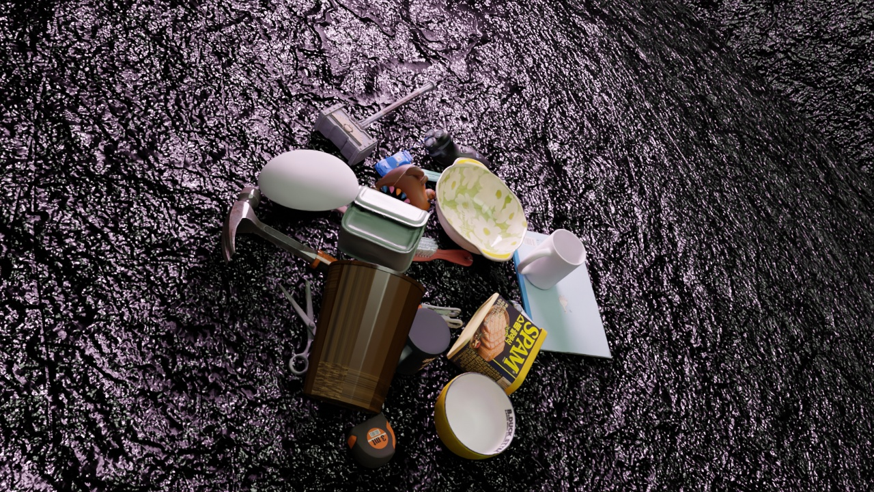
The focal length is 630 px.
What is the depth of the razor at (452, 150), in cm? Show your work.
Edges: (430, 129), (489, 167)
True size across the view ≈ 13.3 cm
Size in pixels = √((489 − 430)² + (167 − 129)²) = 70 px
Distance from the camera = focal length × true size ÷ size in pixels = 630 × 13.3 ÷ 70 = 119.7 cm
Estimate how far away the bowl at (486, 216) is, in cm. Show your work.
Edges: (440, 175), (520, 245)
True size across the view ≈ 19.1 cm
Size in pixels = √((520 − 440)² + (245 − 175)²) = 106 px
Distance from the camera = focal length × true size ÷ size in pixels = 630 × 19.1 ÷ 106 = 113.5 cm
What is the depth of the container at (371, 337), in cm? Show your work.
Edges: (377, 265), (342, 405)
True size across the view ≈ 18.6 cm
Size in pixels = √((377 − 342)² + (405 − 265)²) = 144 px
Distance from the camera = focal length × true size ÷ size in pixels = 630 × 18.6 ÷ 144 = 81.4 cm
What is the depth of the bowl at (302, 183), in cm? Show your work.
Edges: (257, 182), (358, 183)
True size across the view ≈ 15.0 cm
Size in pixels = √((358 − 257)² + (183 − 182)²) = 101 px
Distance from the camera = focal length × true size ÷ size in pixels = 630 × 15.0 ÷ 101 = 93.6 cm
